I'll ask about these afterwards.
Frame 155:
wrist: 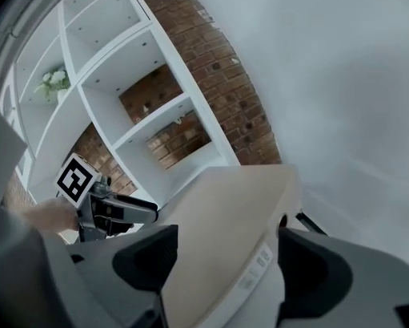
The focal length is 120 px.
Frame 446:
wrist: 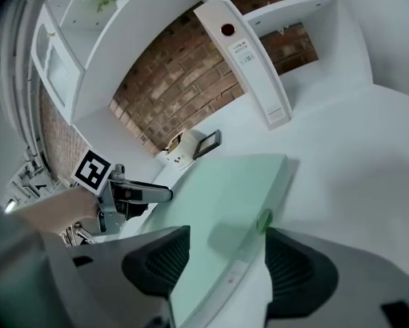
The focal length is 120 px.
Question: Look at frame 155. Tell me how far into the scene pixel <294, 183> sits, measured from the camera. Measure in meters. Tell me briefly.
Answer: Pixel <294, 183> lies at roughly 0.132 m from the camera.

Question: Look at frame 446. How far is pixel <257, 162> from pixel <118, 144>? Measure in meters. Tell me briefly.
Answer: The Euclidean distance from pixel <257, 162> to pixel <118, 144> measures 0.702 m.

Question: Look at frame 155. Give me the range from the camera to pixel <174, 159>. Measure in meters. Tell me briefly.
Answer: Pixel <174, 159> lies at roughly 0.641 m from the camera.

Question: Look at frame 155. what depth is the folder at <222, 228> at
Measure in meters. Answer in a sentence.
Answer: In camera coordinates, the folder at <222, 228> has a depth of 0.128 m.

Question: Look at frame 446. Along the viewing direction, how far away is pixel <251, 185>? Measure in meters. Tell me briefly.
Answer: The photo places pixel <251, 185> at a depth of 0.117 m.

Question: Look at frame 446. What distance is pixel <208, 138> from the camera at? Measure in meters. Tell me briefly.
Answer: Looking through the camera, pixel <208, 138> is about 0.529 m away.

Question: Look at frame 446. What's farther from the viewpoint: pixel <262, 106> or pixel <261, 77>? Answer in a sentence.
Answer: Comparing pixel <261, 77> and pixel <262, 106>, the more distant object is pixel <262, 106>.

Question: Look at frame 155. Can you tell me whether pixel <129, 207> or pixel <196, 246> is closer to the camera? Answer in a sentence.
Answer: Of pixel <129, 207> and pixel <196, 246>, the lower depth value goes to pixel <196, 246>.

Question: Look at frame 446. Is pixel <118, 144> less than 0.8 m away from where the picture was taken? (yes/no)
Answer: Yes.

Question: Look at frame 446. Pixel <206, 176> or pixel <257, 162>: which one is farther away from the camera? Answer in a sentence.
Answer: Of the pair pixel <206, 176> and pixel <257, 162>, the one farther out is pixel <206, 176>.

